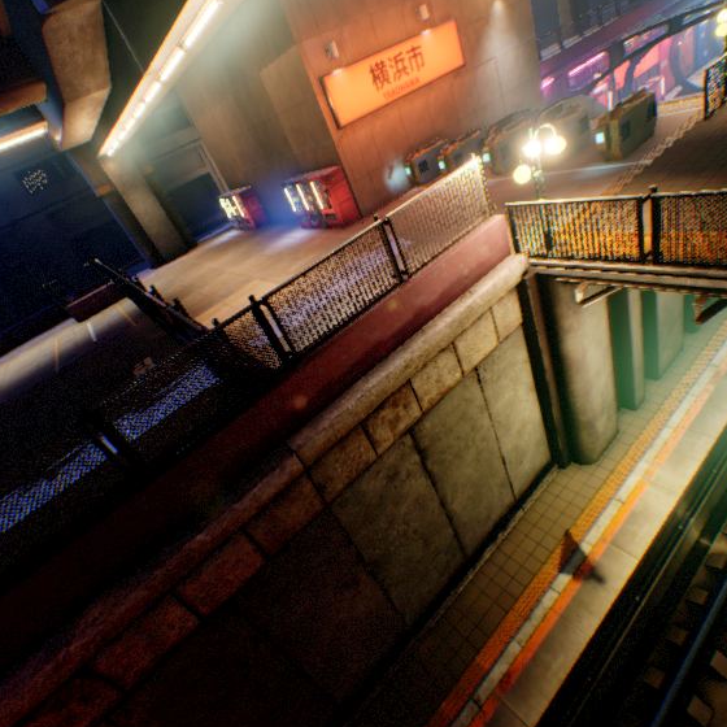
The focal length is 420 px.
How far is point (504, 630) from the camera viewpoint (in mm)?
9135

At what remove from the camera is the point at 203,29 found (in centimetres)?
828

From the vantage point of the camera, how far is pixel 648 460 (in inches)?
428

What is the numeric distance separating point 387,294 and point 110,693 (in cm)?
693

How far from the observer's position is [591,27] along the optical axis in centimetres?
4151

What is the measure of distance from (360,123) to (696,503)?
49.5 feet

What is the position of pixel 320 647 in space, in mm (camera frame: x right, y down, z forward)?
(-827, 5288, 7992)

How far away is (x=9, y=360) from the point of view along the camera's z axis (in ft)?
63.6

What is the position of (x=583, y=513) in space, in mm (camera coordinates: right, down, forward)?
(5341, 3622, 10426)

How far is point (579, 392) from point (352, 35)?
44.1ft

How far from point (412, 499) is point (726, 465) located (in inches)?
345

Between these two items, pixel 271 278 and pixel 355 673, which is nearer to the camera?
pixel 355 673

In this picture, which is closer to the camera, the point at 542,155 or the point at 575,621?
the point at 575,621

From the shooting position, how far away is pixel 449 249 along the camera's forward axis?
309 inches

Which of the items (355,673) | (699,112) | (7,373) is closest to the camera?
(355,673)

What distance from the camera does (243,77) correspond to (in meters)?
15.7

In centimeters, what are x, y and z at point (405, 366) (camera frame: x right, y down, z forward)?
(72, 4, 717)

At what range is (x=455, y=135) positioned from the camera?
1726 centimetres

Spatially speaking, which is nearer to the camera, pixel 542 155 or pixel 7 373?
pixel 542 155

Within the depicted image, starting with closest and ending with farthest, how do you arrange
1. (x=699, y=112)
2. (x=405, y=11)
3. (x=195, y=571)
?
(x=195, y=571)
(x=699, y=112)
(x=405, y=11)

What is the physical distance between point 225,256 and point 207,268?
1.11 metres

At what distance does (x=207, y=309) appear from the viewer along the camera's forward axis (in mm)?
13907

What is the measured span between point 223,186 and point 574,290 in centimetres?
3466
